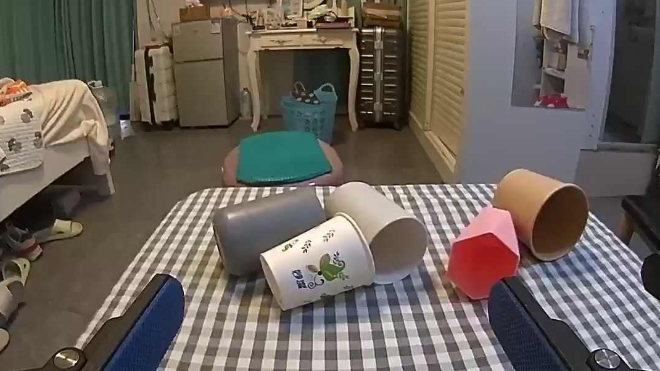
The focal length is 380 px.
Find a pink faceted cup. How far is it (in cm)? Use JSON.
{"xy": [485, 256], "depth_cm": 30.5}
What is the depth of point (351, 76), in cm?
251.3
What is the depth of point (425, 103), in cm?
225.2
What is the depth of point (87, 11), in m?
2.814
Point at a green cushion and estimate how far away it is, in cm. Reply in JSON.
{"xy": [281, 160], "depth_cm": 79.1}
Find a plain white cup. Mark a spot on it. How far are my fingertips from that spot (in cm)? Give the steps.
Where the fingertips would meet: pixel (334, 270), depth ~ 13.1 cm
Plain white cup: pixel (383, 231), depth ~ 32.6 cm
Forward = object depth - fingertip depth = 32.6 - 13.1 = 19.5 cm
Right of the fingertips ~ 4.2 cm
Down from the fingertips ~ 1.7 cm
Straight-line distance = sqrt(forward**2 + right**2 + down**2) = sqrt(19.5**2 + 4.2**2 + 1.7**2) = 20.0 cm
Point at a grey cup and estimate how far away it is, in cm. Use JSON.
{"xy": [266, 231], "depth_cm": 34.3}
